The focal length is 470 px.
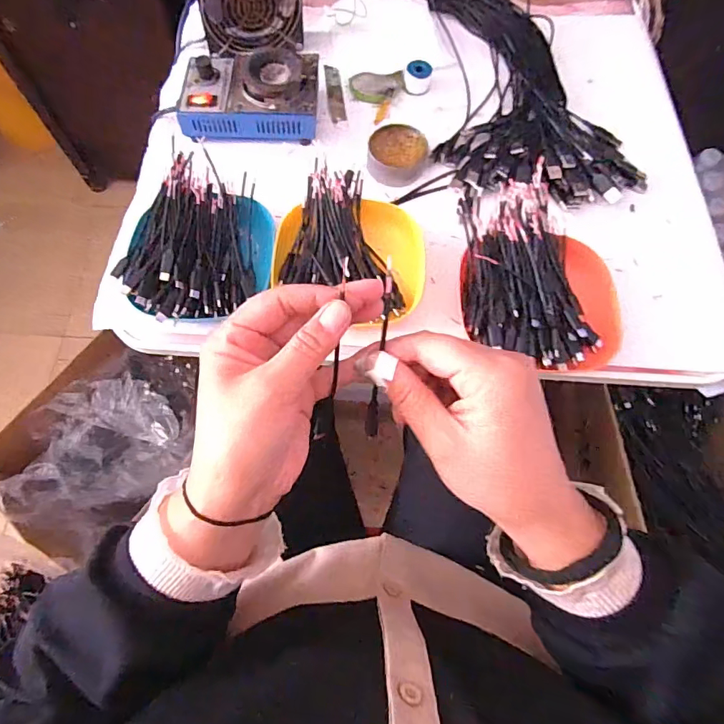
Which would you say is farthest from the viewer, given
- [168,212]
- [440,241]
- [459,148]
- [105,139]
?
[105,139]

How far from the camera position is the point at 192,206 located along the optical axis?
1.435ft

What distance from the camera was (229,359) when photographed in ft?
0.792

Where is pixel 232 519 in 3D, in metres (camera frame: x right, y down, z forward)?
(-0.067, 0.080, 0.239)

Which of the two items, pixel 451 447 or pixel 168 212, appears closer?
pixel 451 447

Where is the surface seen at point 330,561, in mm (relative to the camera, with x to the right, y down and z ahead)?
(-27, 155, 375)

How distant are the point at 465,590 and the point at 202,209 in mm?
396

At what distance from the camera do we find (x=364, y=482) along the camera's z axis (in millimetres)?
567

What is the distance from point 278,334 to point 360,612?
0.677 ft

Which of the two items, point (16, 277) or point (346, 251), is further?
point (16, 277)

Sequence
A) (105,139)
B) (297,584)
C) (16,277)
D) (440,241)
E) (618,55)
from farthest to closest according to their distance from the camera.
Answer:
(16,277) > (105,139) > (618,55) > (440,241) > (297,584)

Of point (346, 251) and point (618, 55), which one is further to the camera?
point (618, 55)

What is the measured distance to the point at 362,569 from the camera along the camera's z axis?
36.3 centimetres

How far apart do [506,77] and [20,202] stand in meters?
1.121

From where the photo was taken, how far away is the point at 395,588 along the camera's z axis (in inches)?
13.50

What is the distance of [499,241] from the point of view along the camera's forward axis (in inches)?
17.28

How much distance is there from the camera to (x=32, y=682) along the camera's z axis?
254 mm

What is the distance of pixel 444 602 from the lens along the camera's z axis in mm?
340

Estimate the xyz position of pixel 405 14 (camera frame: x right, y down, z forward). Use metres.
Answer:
(0.051, -0.430, 0.576)

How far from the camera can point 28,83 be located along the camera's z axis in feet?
2.694

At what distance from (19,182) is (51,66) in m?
0.413

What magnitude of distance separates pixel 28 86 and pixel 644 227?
1049 millimetres

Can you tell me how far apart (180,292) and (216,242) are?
67 millimetres
